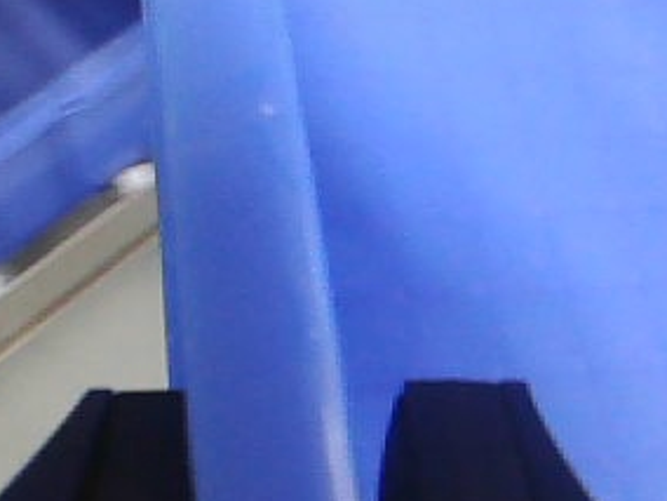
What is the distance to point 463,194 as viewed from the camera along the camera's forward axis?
303mm

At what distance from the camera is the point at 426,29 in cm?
32.5

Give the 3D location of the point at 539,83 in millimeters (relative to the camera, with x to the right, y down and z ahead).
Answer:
(57, -46, 321)

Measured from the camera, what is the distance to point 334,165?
0.315 metres

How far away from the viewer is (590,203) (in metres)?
0.308

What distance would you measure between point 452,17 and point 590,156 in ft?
0.180

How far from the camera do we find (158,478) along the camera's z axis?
0.321 ft

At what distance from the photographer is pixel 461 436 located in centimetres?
9.8

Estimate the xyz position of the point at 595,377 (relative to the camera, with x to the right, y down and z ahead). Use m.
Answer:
(0.062, 0.030, 0.286)

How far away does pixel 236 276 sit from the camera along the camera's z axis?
11.3cm

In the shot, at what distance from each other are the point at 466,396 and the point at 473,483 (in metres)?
0.011

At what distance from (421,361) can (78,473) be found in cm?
18.4

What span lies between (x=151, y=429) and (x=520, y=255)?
0.672 ft

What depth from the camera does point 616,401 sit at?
11.19 inches

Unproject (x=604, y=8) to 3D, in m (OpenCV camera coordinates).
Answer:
(0.078, -0.070, 0.331)

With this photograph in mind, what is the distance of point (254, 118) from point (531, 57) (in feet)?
0.760

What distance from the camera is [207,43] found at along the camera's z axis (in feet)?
0.343
